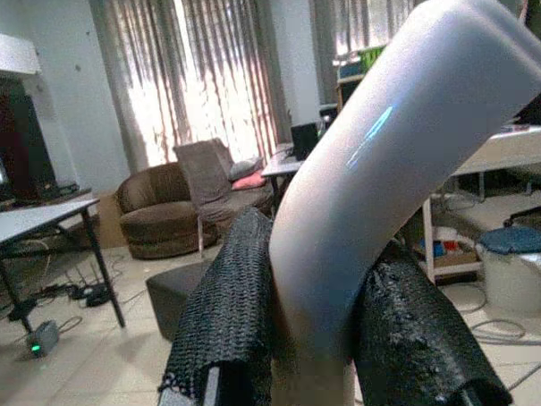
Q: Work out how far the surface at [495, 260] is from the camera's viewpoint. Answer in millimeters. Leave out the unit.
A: 1260
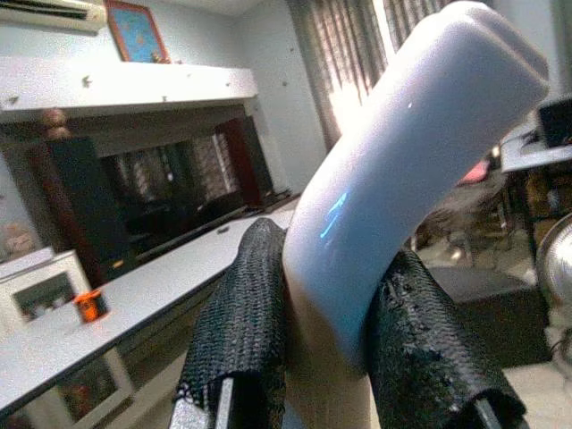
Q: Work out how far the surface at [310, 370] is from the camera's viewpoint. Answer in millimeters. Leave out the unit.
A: 75
